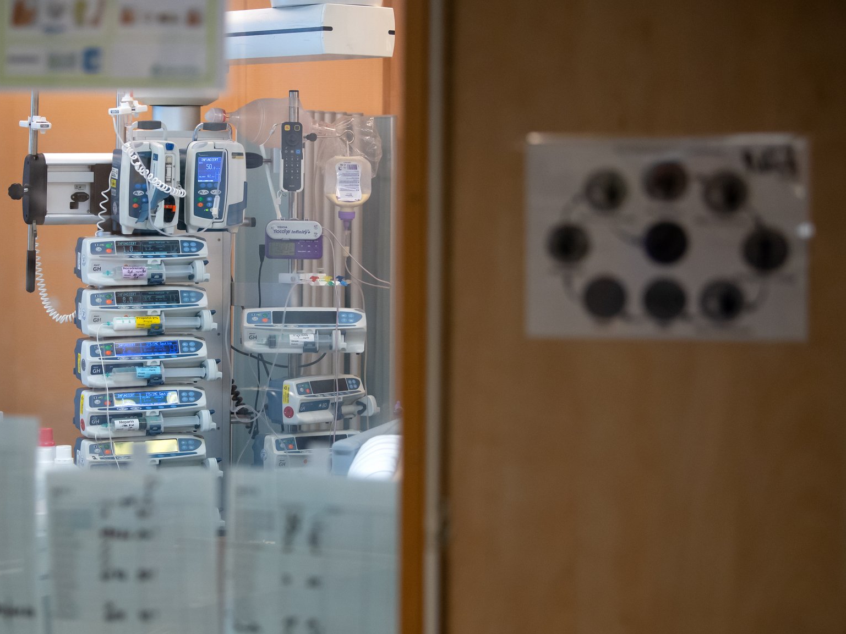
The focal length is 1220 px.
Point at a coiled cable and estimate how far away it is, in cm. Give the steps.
Position in the image: (44, 293)
Edges: (36, 239), (60, 322)
Span in the image = √((60 − 36)² + (322 − 239)²) = 86 px
Physical span ≈ 20.5 cm
Distance from the camera = focal length × physical span ÷ span in the image = 1220 × 20.5 ÷ 86 = 290.8 cm
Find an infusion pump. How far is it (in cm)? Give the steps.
Position in the image: (144, 362)
Edges: (75, 363), (218, 360)
Span in the image = √((218 − 75)² + (363 − 360)²) = 143 px
Physical span ≈ 31.6 cm
Distance from the camera = focal length × physical span ÷ span in the image = 1220 × 31.6 ÷ 143 = 269.6 cm
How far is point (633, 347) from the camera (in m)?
1.44
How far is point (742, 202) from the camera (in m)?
1.42
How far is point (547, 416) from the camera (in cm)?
145.0
